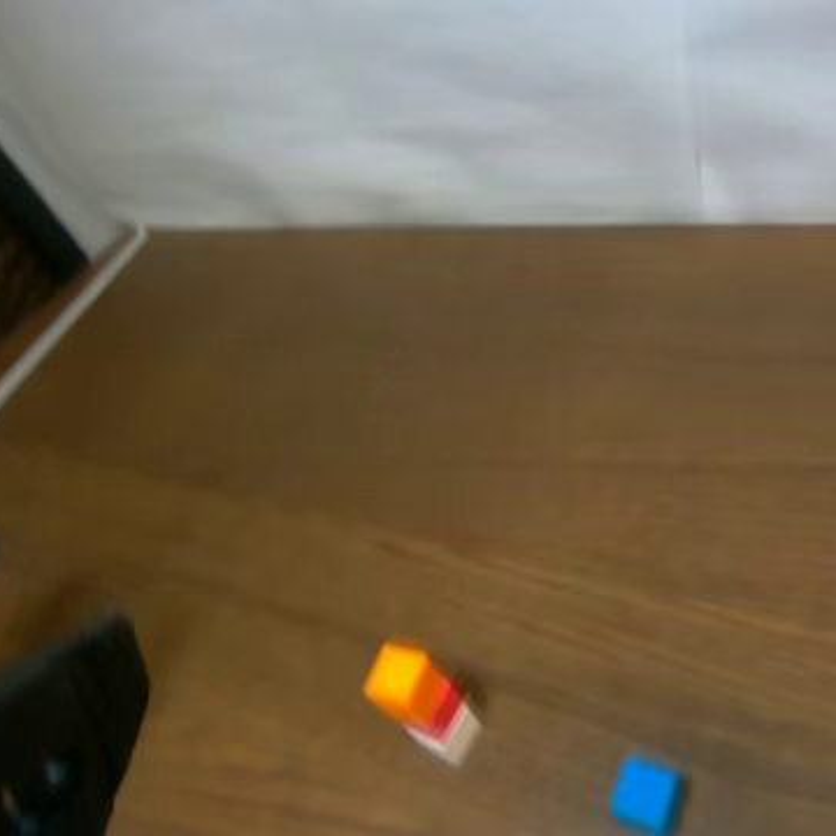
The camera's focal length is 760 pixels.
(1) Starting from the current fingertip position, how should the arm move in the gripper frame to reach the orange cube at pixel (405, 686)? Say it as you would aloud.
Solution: two inches left / nine inches down / eight inches forward
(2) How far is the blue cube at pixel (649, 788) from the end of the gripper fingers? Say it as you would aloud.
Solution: twelve inches
